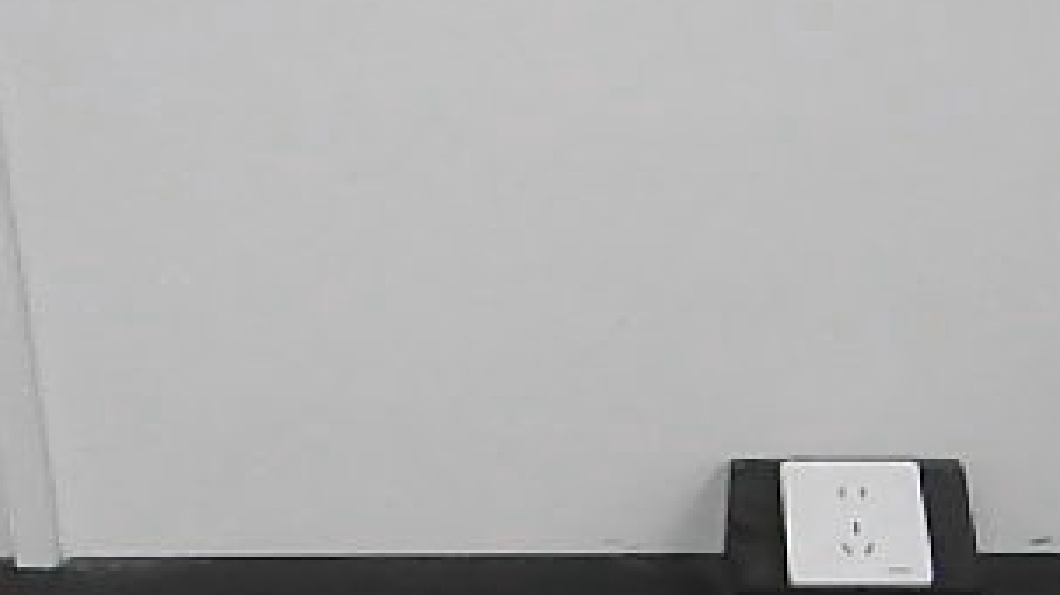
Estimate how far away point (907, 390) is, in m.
1.059
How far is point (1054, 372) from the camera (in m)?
1.057
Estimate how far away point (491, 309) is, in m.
1.038
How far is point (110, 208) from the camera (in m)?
1.006
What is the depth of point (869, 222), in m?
1.013
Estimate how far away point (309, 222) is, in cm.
101.0
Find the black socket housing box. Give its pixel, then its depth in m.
(809, 540), 1.027 m
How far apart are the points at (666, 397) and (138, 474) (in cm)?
33.1
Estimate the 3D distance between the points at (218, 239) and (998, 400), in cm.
47.7
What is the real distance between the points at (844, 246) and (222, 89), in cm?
36.8
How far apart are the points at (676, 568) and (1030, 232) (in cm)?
29.8
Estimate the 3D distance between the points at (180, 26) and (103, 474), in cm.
28.5
